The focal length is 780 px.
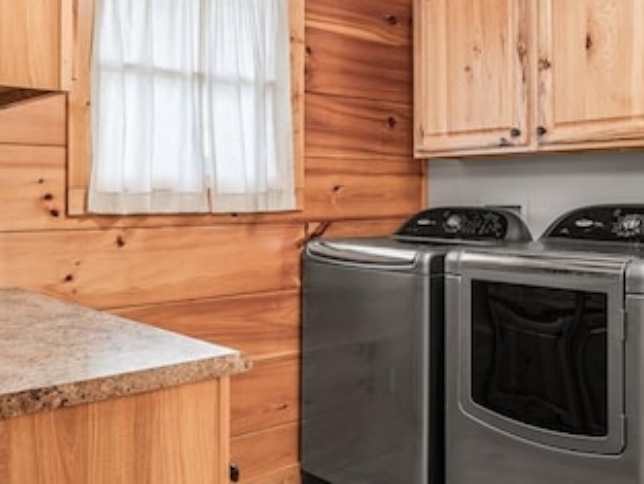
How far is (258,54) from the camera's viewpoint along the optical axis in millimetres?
2955

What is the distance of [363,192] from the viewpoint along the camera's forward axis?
3389mm

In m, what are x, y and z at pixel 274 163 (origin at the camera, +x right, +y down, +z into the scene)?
(-0.18, -0.31, 3.02)

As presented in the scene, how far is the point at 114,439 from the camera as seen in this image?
1.24m

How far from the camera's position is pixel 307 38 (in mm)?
3162

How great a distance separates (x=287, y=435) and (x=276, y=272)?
0.66 m

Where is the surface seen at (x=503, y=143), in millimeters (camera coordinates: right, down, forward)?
(693, -378, 2915)

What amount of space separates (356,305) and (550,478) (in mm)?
944

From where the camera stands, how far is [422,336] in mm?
2669

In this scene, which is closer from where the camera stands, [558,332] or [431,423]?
[558,332]

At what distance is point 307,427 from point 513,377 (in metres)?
1.06

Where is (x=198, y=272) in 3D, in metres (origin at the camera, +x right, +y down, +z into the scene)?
(-0.45, 0.11, 2.89)

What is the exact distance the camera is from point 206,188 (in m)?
2.85

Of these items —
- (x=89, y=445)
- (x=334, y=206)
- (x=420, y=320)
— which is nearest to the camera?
(x=89, y=445)

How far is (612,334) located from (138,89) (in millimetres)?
1710

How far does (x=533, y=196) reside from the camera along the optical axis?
10.4ft

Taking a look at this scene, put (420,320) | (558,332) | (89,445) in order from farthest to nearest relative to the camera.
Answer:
(420,320) → (558,332) → (89,445)

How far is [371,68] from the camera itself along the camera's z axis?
3.39m

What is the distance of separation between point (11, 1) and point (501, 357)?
185 centimetres

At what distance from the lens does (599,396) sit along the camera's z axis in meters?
2.15

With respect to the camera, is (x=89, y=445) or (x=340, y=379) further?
(x=340, y=379)

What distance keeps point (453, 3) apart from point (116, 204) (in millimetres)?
1543
